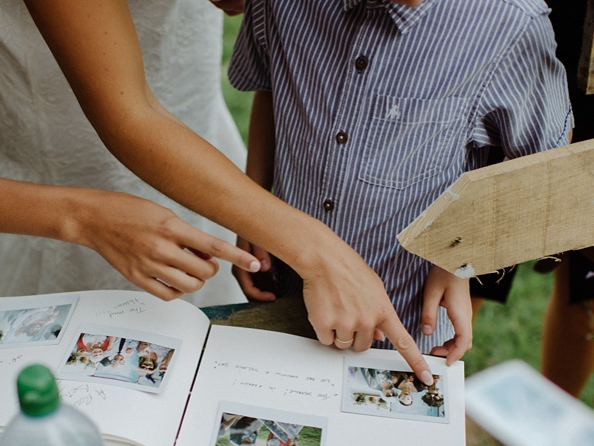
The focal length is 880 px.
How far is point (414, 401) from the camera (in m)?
0.836
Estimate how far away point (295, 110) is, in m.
1.053
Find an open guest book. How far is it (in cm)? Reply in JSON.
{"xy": [193, 395], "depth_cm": 83.8}
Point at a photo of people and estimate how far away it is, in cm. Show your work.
Position in the image: (119, 357)
Edge pixels: (67, 356), (171, 359)
Apparent span = √((171 - 67)² + (359 - 356)²) = 104 px
Actual span ≈ 10.0 cm
Distance from the camera = focal length · actual span / apparent span = 880 · 10.0 / 104 = 84.6 cm
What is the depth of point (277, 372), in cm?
86.6
